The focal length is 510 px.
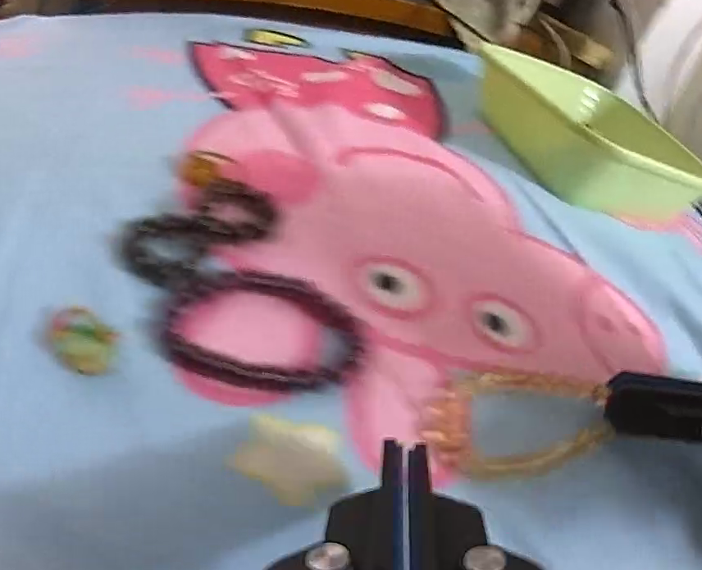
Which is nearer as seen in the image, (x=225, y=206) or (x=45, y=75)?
(x=225, y=206)

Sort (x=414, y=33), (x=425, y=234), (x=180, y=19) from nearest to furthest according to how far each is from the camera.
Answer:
(x=425, y=234), (x=180, y=19), (x=414, y=33)

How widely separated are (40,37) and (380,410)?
14.70 inches

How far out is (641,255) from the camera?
0.913 ft

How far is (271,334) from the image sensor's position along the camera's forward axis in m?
0.157

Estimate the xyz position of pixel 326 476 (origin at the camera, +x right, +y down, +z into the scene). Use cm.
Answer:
(-0.7, 5.0, 12.7)

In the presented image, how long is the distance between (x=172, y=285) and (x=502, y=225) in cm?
16.3

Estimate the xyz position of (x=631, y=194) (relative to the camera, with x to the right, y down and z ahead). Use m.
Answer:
(0.180, -0.063, 0.290)

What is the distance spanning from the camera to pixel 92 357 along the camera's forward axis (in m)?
0.131

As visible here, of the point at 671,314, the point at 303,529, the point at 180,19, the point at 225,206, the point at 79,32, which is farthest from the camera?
the point at 180,19

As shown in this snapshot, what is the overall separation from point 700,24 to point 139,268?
2.613 ft

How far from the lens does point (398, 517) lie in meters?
0.087

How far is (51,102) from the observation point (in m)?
0.228

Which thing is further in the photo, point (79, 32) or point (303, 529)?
point (79, 32)

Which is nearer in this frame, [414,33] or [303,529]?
[303,529]

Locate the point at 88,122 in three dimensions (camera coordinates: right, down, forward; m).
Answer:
(-0.132, -0.084, 0.221)

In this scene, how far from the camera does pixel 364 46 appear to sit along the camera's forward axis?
435 mm

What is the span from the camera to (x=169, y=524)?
4.17 inches

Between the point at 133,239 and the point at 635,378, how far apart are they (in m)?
0.187

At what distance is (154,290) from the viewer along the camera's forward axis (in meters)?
0.157

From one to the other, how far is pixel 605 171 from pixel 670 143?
0.153 meters

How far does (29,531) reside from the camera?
92 mm

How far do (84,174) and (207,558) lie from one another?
0.533 feet
